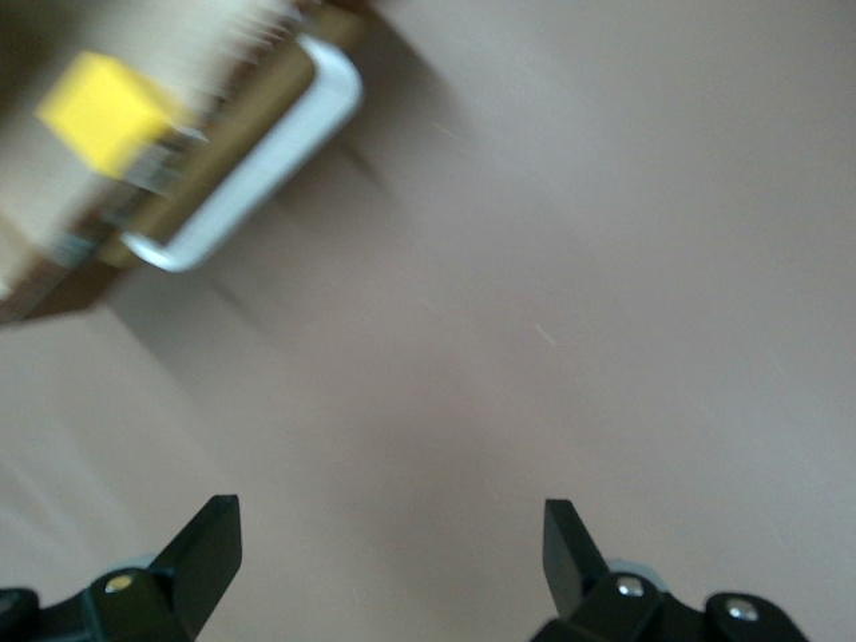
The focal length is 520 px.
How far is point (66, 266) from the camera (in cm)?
34.8
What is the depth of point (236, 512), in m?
0.15
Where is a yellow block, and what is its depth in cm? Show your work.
Pixel: (104, 110)
Opposite edges: (71, 149), (138, 75)
Apparent size = sqrt((138 - 71)**2 + (149 - 75)**2) = 100 px
True size ~ 5.6 cm
Depth = focal length * true size / apparent size = 520 * 5.6 / 100 = 29.1 cm
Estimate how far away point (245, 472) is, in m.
0.49
